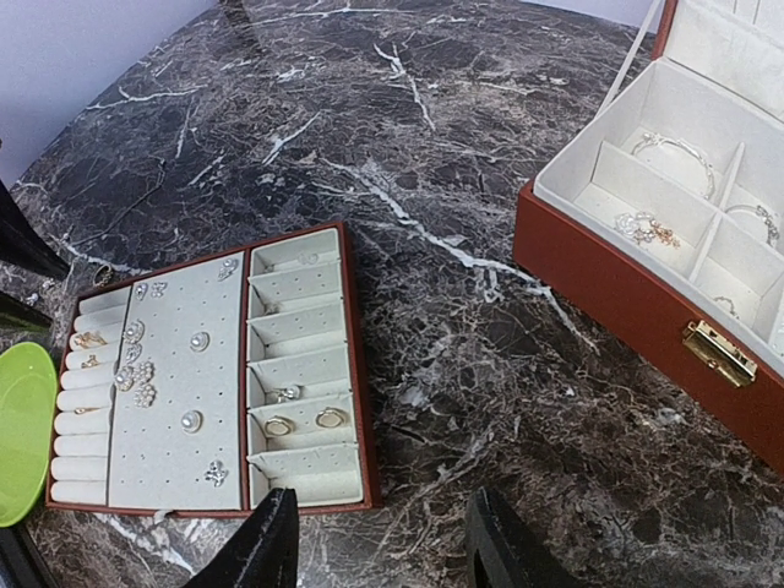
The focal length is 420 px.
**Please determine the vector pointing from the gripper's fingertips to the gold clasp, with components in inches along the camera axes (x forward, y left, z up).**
(1.4, -5.3, 1.1)

